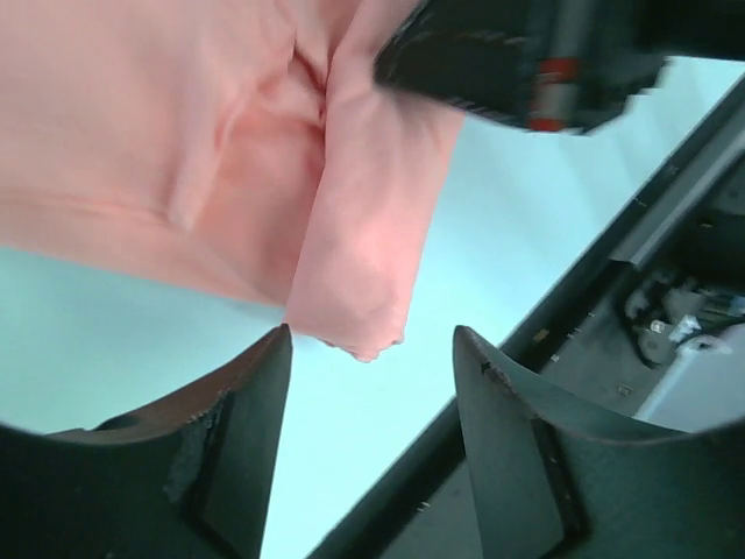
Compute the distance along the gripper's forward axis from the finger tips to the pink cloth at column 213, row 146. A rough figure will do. Approx. 88 millimeters.
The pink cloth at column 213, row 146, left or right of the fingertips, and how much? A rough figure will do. Left by 68 millimeters.
